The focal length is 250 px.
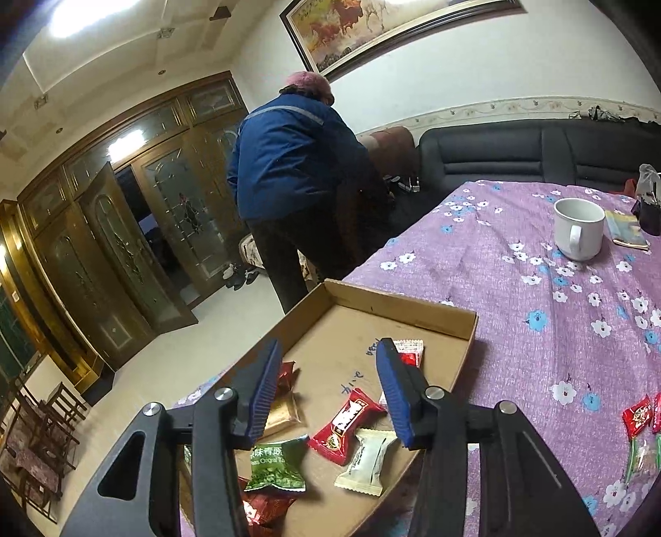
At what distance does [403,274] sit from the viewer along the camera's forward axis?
35.6 centimetres

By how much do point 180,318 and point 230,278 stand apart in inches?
30.53

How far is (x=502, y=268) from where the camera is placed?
0.279m

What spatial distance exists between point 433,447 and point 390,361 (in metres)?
0.045

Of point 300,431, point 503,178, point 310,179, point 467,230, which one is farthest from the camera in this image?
point 503,178

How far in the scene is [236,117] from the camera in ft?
8.833

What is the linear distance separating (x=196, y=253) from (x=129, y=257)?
34.21 inches

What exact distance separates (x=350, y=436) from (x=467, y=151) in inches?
60.21

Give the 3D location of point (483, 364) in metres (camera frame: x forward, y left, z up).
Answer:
(0.196, -0.143, -0.080)

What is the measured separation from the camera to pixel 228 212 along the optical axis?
2906 millimetres

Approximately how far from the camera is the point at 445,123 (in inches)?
53.58

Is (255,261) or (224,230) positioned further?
(224,230)

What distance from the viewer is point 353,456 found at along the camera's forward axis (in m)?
0.167

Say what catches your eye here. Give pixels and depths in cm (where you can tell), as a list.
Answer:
- shallow cardboard tray (396,300): 26.7 cm
- white mug (578,227)
- table (516,269): 26.5 cm

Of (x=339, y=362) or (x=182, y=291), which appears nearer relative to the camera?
(x=339, y=362)

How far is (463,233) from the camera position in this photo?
38.6cm

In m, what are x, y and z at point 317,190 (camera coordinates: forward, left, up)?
(0.934, 0.049, 0.338)

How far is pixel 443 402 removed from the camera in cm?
6.8
